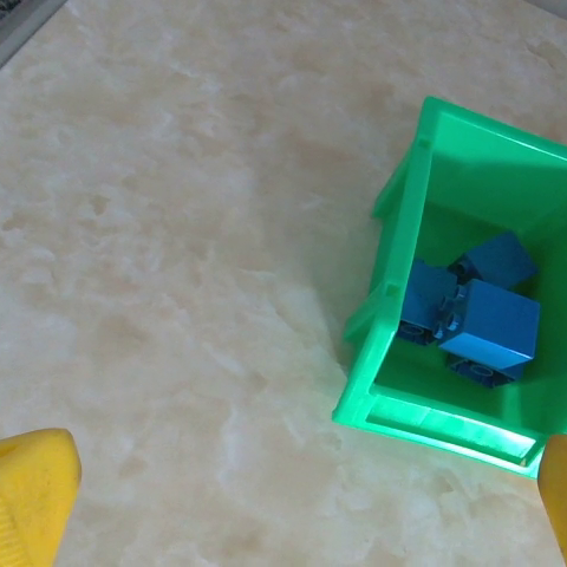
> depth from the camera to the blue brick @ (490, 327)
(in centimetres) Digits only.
23.0
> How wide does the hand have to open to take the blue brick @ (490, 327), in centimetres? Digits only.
4.5
